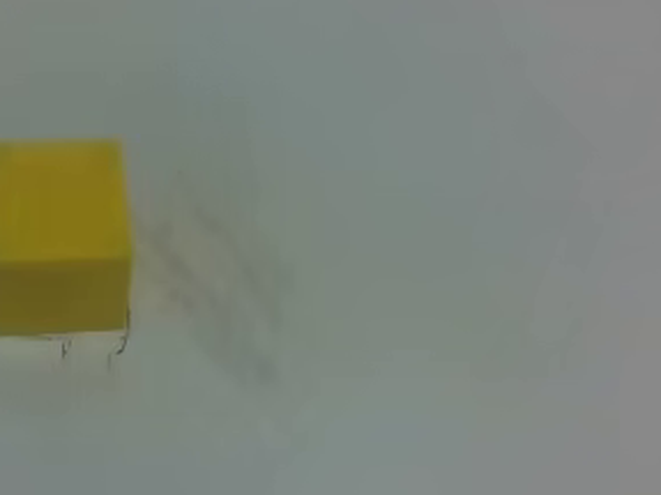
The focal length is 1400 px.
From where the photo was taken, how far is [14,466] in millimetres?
355

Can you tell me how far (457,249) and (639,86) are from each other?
91mm

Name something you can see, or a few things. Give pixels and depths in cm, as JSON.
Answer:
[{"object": "loose yellow block", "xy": [56, 238], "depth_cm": 34.9}]

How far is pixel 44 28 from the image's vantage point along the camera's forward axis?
0.43m

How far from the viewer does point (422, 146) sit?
0.43 metres

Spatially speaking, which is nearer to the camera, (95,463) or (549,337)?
(95,463)

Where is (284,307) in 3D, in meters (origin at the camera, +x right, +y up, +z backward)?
(-0.013, -0.017, -0.394)

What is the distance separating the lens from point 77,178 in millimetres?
360

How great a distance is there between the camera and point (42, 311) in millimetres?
364

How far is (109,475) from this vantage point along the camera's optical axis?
359 millimetres

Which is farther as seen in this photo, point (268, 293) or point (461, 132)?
point (461, 132)

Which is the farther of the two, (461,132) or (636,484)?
(461,132)

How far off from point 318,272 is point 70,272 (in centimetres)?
8.1

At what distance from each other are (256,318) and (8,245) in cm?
7.8

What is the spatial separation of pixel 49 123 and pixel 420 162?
113 mm

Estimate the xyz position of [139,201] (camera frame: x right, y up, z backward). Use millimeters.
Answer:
(-56, 14, -406)

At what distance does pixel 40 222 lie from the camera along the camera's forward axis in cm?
35.1

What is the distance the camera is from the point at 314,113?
43.3cm
